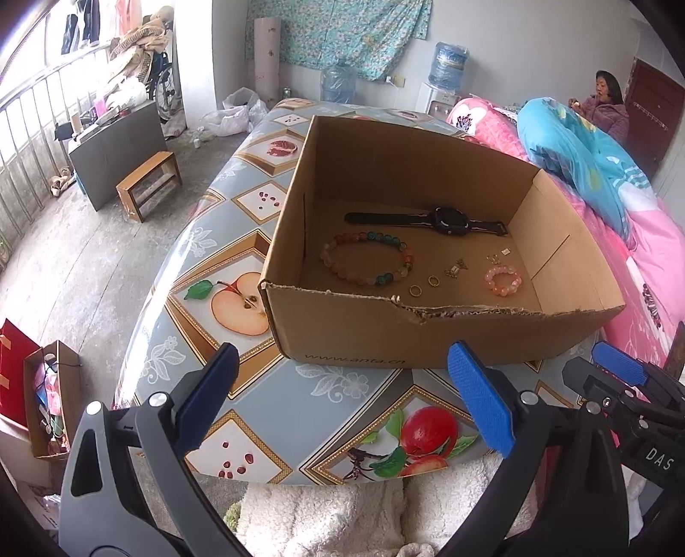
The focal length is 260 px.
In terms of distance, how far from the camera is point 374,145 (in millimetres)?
273

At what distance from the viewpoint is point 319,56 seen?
153.0cm

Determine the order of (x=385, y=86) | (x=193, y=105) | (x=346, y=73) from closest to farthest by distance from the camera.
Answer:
(x=193, y=105), (x=346, y=73), (x=385, y=86)

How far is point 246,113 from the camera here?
138.7 cm

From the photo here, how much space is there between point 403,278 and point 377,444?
16.3 centimetres

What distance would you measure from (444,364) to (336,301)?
137 millimetres

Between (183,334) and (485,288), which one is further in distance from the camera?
(485,288)

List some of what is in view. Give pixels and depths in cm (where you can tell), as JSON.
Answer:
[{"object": "fruit-print cloth", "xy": [240, 206], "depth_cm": 30.8}, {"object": "multicoloured bead bracelet", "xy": [368, 262]}, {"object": "person", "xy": [604, 103]}, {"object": "open cardboard box", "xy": [428, 339], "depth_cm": 15.0}, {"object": "small pink bead bracelet", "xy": [503, 279]}, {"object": "black watch", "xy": [445, 220], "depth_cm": 31.2}]

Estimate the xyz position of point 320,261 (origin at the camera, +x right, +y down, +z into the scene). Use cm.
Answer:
(-2.4, -1.1, 26.8)

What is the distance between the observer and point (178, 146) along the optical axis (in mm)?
1319

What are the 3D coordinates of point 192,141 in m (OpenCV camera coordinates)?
(-1.000, -0.860, 1.358)

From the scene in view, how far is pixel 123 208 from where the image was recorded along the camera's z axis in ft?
3.104

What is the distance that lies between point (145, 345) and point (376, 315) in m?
0.217

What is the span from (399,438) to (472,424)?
0.229ft

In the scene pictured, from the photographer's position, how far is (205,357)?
195 millimetres

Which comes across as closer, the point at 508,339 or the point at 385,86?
the point at 508,339

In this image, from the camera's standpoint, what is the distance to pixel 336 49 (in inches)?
58.49

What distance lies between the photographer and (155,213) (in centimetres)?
94.3
